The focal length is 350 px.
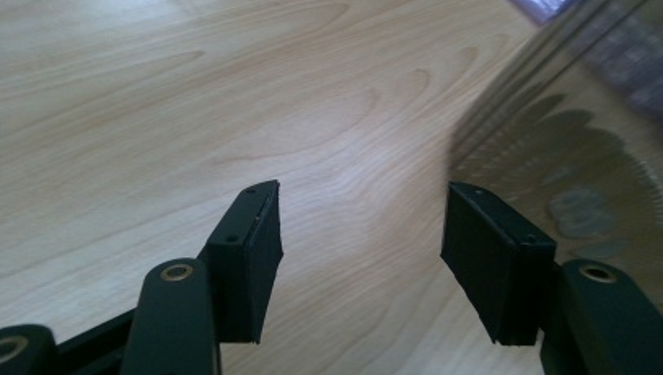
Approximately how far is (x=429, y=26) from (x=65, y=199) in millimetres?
225

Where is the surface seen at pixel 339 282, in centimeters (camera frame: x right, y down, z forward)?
(0.4, 4.1, 15.3)

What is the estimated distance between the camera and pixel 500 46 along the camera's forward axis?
0.814 feet

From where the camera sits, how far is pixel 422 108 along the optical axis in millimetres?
205

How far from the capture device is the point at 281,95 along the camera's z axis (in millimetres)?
183

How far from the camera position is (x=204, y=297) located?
0.06m

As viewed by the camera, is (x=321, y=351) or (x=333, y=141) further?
(x=333, y=141)

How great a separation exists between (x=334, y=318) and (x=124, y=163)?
0.359 feet

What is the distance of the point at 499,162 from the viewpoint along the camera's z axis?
172mm

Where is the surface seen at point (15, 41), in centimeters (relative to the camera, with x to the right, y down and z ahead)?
(-14.0, -6.5, 15.7)

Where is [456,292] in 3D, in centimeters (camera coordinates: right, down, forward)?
(5.9, 4.9, 16.5)

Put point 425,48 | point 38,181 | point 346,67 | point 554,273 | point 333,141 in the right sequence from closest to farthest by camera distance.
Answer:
point 554,273 < point 38,181 < point 333,141 < point 346,67 < point 425,48

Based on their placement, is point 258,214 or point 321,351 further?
point 321,351

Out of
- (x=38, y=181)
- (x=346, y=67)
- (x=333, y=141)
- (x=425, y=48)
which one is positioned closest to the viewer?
(x=38, y=181)

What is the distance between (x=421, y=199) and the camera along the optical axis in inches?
7.09

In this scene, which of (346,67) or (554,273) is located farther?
(346,67)

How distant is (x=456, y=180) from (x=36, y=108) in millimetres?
199

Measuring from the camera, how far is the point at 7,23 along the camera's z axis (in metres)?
0.16

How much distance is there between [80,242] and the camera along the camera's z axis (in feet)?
0.44

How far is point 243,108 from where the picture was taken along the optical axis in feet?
0.57

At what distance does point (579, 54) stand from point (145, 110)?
0.18 metres

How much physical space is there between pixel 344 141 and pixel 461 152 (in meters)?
0.07

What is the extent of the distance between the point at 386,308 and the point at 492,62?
183mm
